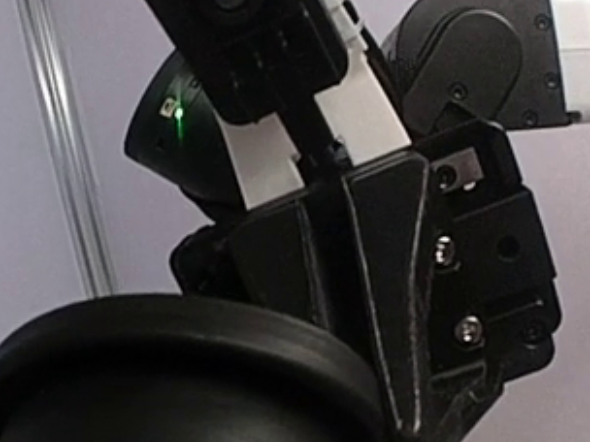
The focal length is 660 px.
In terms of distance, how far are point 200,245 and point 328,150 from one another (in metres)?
0.042

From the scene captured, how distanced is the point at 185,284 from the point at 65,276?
65.6 cm

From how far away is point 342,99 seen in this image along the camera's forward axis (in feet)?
0.554

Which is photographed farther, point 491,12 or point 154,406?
point 491,12

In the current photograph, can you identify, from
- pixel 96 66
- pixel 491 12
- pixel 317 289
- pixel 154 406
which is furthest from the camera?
pixel 96 66

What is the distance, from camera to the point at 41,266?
74.6cm

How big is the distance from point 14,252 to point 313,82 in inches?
25.56

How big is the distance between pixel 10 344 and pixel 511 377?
130mm

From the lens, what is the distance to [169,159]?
0.792ft

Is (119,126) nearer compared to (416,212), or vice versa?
(416,212)

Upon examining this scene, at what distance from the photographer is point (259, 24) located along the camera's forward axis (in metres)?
0.149

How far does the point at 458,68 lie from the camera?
0.734 ft

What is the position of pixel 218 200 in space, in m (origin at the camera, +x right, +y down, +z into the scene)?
(-0.029, -0.008, 0.248)

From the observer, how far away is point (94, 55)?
30.39 inches

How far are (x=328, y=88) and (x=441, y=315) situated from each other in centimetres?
6.4

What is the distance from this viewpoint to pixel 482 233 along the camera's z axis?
172mm

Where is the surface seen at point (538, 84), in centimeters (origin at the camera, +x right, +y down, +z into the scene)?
(9.1, -5.1, 23.1)

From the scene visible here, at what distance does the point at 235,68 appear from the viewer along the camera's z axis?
0.154 m

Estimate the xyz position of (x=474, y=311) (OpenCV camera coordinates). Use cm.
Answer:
(4.7, 2.2, 16.5)

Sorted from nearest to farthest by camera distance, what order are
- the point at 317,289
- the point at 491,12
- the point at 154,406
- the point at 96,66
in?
1. the point at 154,406
2. the point at 317,289
3. the point at 491,12
4. the point at 96,66

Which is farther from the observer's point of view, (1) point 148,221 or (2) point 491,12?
(1) point 148,221

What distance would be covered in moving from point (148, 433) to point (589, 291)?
0.566 meters

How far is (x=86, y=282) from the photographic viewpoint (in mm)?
809
